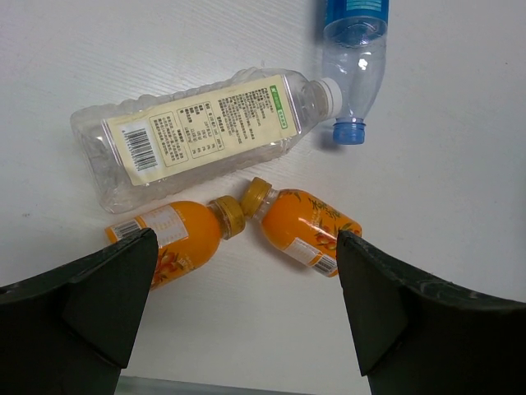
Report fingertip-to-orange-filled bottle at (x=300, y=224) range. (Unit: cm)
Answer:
15.2 centimeters
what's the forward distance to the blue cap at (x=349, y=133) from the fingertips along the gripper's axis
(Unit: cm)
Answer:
17.8 centimeters
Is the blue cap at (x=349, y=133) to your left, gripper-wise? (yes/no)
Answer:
no
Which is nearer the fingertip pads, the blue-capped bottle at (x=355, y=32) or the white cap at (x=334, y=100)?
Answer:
the white cap
